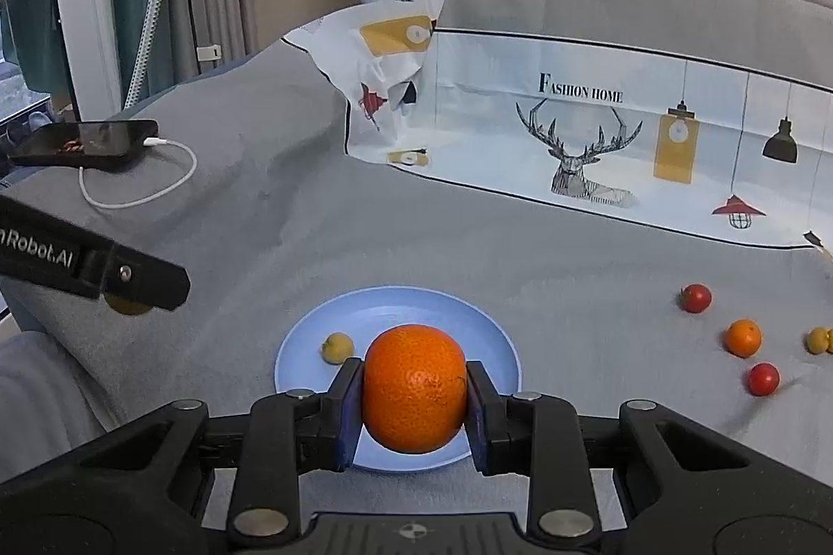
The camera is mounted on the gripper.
To turn away from the black phone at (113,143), should the wrist camera pan left or right?
(A) right (B) left
A
To set a sponge in the same half of the image as the black phone, should the robot put it in the left or right half?
(A) right (B) left
B
Picture a shutter sliding down over the image from the top. Which gets covered first: the orange fruit at (413,384) or the black phone?
(A) the black phone (B) the orange fruit
A
To touch the black phone, would the camera have to travel farther than the orange fruit at (413,384) is from it?
(A) no (B) yes
B
